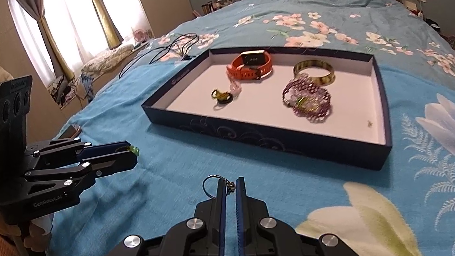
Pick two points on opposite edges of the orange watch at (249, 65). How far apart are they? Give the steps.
True size ≈ 7.2 cm
Edge pixels: (226, 67), (272, 64)
Size in the image = √((272 - 226)² + (67 - 64)²) = 46 px
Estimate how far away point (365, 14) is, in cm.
75.5
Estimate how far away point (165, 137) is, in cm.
25.0
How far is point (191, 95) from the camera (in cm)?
31.0
